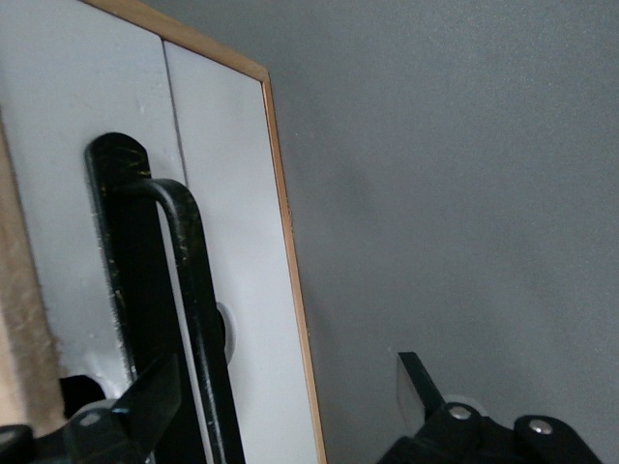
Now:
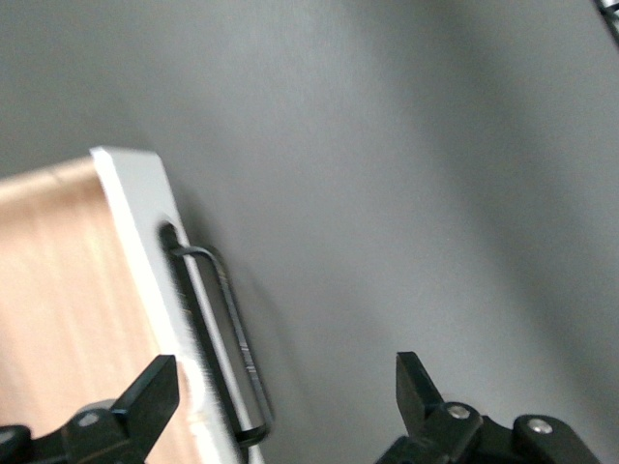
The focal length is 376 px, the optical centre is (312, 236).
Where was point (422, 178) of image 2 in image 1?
out of view
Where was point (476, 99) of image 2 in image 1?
out of view
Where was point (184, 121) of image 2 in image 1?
out of view
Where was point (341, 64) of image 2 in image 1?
out of view
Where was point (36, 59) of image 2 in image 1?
out of view
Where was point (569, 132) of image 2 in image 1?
out of view
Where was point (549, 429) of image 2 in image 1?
on the gripper
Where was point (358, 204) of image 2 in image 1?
out of view
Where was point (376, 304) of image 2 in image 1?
out of view
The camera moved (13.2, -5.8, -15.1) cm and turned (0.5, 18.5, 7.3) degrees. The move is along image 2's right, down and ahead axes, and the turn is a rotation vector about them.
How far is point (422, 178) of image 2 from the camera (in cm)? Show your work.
Same point in image 1: out of view, so can't triangulate
Estimated depth: about 40.1 cm
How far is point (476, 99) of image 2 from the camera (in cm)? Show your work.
Same point in image 1: out of view, so can't triangulate
Estimated depth: about 38.5 cm
